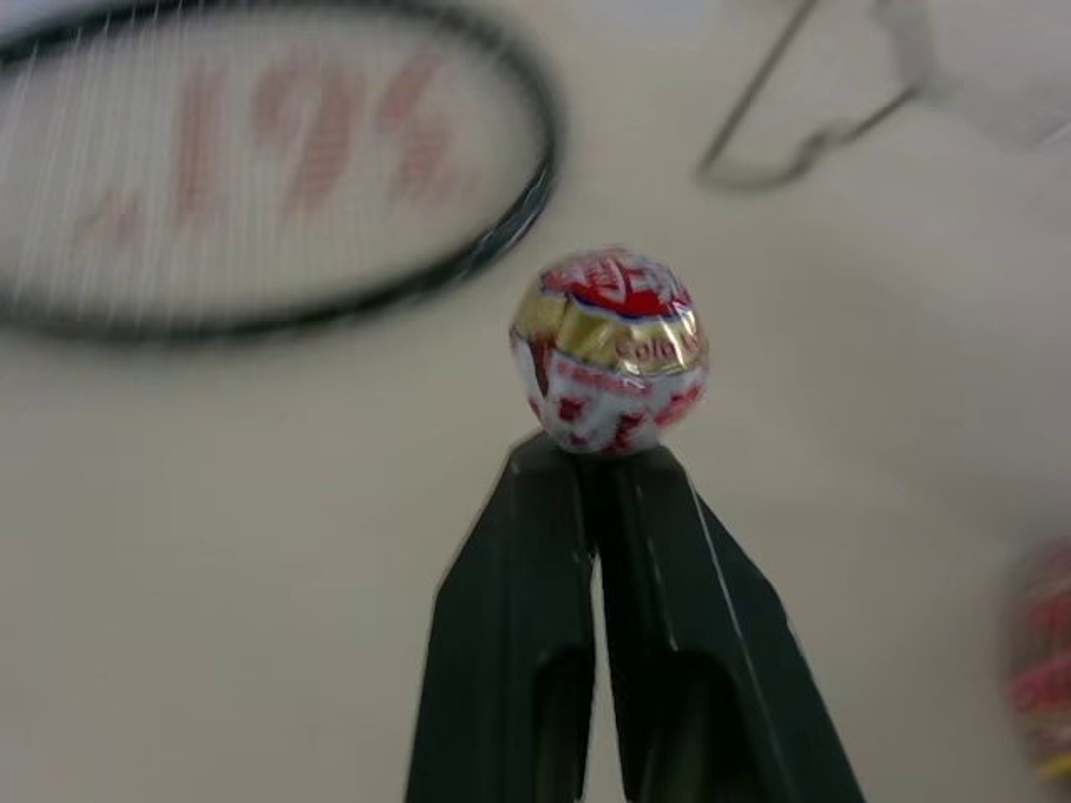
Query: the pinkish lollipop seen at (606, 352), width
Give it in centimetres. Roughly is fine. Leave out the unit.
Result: 2
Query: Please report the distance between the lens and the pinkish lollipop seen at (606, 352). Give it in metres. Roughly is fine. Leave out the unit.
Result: 0.08
